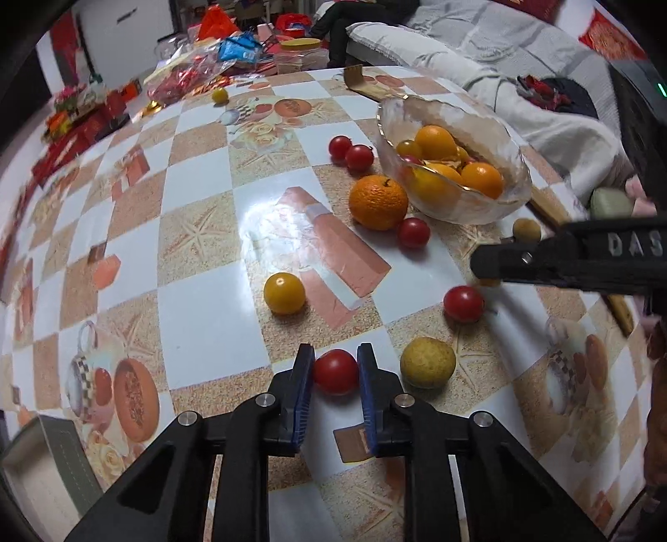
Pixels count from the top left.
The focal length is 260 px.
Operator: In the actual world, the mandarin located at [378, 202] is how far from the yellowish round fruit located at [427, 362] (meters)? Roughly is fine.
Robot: ~0.09m
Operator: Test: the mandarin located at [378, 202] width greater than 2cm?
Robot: yes
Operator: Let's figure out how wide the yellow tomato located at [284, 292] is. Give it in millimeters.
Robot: Something like 22mm.
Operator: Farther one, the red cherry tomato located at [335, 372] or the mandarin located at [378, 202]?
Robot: Looks like the mandarin.
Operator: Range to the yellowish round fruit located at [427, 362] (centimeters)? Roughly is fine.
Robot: 11cm, roughly.
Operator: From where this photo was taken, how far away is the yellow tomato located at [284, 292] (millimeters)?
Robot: The camera is 126mm from the yellow tomato located at [284, 292].
